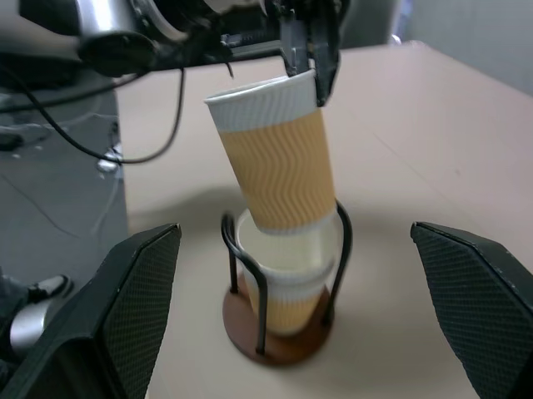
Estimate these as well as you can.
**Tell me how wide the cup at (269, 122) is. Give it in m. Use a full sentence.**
A grasp on the cup at (269, 122) requires a jaw opening of about 0.056 m.

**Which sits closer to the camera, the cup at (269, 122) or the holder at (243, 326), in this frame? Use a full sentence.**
Looking at the cup at (269, 122) and the holder at (243, 326), what sits nearer the lens is the cup.

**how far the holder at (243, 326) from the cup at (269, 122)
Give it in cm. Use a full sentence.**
From the holder at (243, 326) to the cup at (269, 122) it is 19.6 cm.

